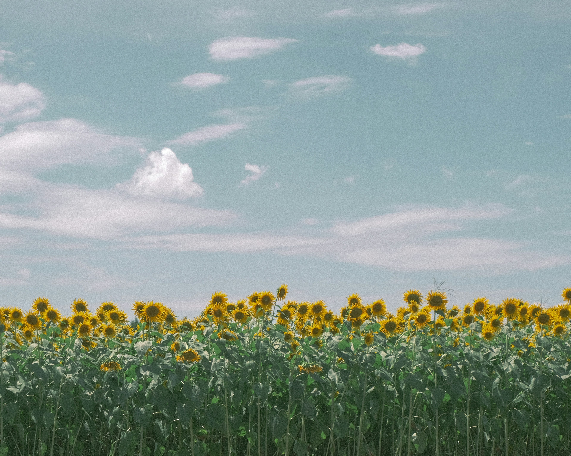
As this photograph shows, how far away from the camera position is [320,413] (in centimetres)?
641

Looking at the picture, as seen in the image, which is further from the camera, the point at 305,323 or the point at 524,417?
the point at 305,323

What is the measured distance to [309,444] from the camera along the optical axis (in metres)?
6.68

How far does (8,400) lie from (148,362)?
7.20 ft

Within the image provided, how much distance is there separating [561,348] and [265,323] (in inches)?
150

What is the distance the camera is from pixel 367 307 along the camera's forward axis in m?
7.69

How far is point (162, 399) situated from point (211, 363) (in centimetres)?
59

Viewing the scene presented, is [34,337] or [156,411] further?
[34,337]

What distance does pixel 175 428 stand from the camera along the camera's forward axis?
6.79m

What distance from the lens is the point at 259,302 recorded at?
6.49m

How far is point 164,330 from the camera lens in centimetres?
761

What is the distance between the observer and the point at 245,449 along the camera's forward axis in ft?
22.3

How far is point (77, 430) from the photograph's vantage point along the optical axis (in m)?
6.54

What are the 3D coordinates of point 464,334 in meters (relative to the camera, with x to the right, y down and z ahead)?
(2.45, 1.46, 7.85)

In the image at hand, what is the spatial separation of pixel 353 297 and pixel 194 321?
225 centimetres

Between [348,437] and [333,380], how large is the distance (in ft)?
4.22

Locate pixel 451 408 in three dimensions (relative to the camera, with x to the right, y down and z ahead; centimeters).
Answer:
(199, 217, 688)

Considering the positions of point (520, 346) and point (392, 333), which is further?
point (392, 333)

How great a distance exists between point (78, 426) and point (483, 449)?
5.00 metres

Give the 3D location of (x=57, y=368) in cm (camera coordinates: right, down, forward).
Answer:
(-233, 143, 586)

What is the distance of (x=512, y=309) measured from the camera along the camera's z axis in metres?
7.74
